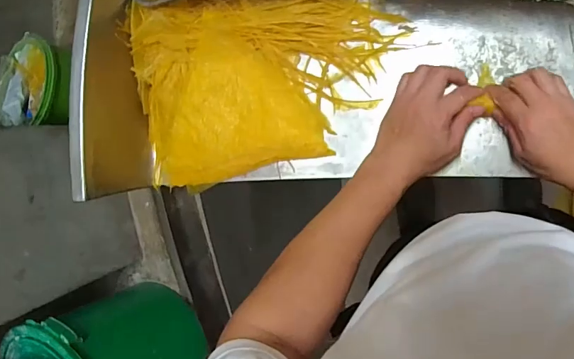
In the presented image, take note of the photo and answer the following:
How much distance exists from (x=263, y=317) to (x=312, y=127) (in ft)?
0.880

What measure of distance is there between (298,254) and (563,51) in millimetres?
406

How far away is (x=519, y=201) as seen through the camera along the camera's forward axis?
1.128 m

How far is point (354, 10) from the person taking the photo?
0.533 m

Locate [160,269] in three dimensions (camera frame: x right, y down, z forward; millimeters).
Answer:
(-411, 264, 1332)

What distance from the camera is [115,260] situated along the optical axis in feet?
4.129

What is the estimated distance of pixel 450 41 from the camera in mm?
499

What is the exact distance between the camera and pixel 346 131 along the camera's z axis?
553mm

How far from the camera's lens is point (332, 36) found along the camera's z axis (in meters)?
0.539

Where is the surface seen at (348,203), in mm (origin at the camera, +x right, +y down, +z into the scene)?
(63, 25, 448)

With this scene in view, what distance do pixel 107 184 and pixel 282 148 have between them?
239mm

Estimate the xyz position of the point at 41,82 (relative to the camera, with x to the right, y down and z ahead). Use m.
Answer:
(-0.738, -0.292, 1.113)

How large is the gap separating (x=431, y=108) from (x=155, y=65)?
38.7 cm

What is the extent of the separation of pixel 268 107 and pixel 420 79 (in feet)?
0.656

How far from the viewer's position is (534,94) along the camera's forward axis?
0.413m

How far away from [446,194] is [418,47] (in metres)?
0.894

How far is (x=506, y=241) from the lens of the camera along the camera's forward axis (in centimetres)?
32.1

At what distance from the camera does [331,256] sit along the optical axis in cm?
41.0
